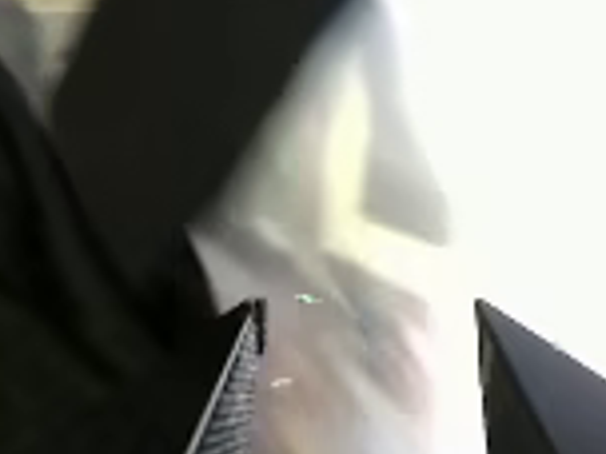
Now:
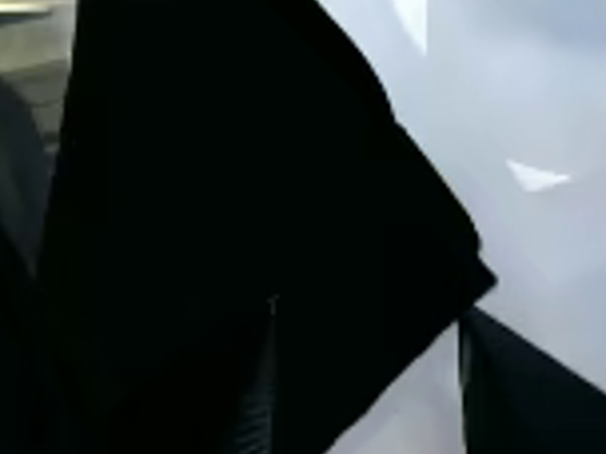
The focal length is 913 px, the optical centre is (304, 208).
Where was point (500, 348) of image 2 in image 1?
on the gripper
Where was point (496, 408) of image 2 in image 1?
on the gripper
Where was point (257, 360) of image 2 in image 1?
on the gripper
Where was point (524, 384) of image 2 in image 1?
on the gripper
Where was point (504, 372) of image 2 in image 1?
on the gripper
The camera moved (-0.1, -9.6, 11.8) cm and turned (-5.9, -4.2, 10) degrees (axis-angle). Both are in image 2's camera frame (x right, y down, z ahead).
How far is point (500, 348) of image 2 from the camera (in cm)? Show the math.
Match in image 1: it moves with the camera, so can't triangulate
Depth ≈ 14.7 cm
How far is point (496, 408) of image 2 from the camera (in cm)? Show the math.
Match in image 1: it moves with the camera, so can't triangulate
Depth ≈ 14.3 cm
